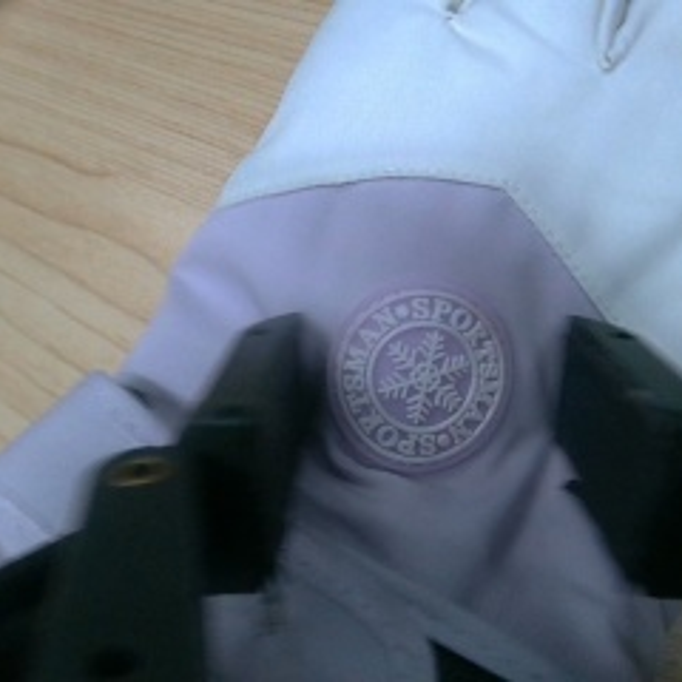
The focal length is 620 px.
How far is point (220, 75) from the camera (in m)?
0.172
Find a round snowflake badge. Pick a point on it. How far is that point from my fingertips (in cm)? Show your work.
Where the fingertips would meet: at (420, 376), depth ≈ 11.2 cm
Round snowflake badge: at (421, 379), depth ≈ 9.3 cm
Ahead = object depth - fingertip depth = 9.3 - 11.2 = -1.9 cm
Right of the fingertips ≈ -0.1 cm
Down from the fingertips ≈ -0.1 cm
Total distance = sqrt(ahead^2 + right^2 + down^2) = sqrt((-1.9)^2 + (-0.1)^2 + (-0.1)^2) = 1.9 cm
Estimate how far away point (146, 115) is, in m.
0.168
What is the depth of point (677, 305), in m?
0.094
